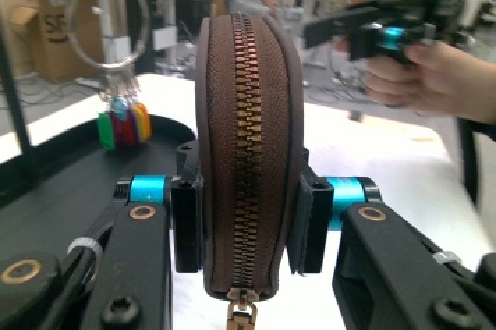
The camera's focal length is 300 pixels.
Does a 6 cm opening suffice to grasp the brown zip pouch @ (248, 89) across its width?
yep

